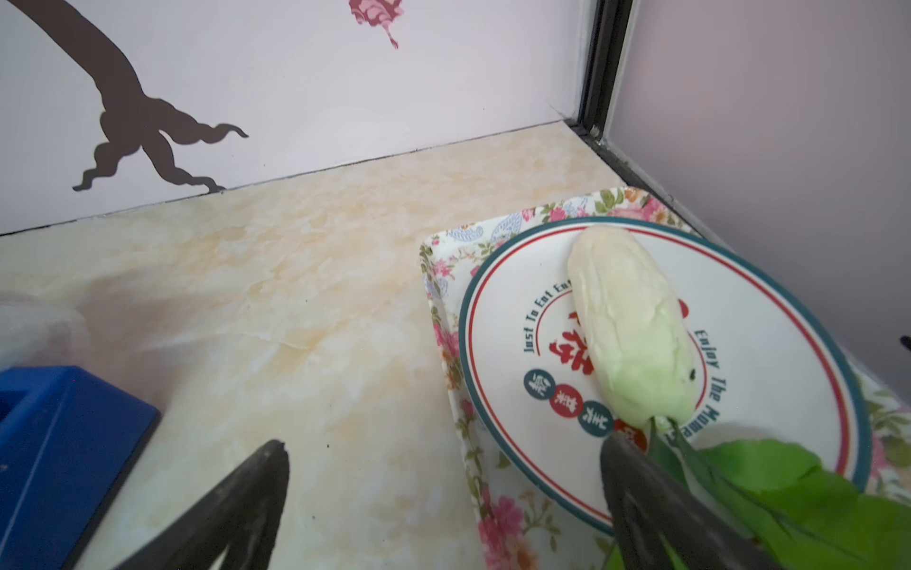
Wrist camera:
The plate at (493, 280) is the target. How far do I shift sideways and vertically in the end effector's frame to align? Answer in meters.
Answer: 0.035 meters right; 0.024 meters down
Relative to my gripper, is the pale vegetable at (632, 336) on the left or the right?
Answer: right
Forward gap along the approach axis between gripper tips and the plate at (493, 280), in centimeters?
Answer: approx. 15.4 centimeters
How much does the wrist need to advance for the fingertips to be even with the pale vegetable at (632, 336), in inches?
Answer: approx. 3.1 inches
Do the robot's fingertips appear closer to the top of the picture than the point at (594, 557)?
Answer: yes
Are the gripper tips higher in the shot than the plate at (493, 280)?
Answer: no
